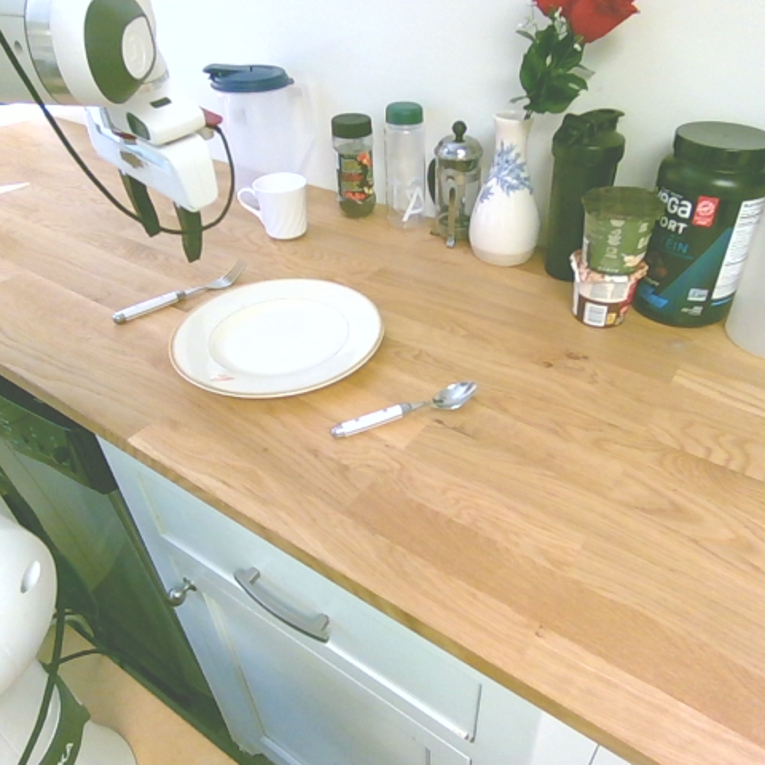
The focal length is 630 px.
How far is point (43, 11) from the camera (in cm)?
51.0
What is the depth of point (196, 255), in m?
0.785
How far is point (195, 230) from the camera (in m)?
0.756
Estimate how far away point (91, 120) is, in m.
0.727
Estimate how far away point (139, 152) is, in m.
0.702
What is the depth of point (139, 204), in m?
0.789
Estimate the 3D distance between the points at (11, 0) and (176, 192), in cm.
21.7
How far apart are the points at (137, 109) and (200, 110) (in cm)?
6.0
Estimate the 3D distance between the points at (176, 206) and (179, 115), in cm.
11.5
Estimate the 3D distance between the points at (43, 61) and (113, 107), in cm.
11.4
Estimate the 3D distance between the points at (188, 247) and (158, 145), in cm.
14.9
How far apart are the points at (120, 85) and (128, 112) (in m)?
0.087
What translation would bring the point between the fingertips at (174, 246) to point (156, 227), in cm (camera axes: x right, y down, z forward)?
-2.8, -2.8, 1.2
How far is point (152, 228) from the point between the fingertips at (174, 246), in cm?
4.1
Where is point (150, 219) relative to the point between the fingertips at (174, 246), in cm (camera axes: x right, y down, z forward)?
-3.0, -3.5, -0.1
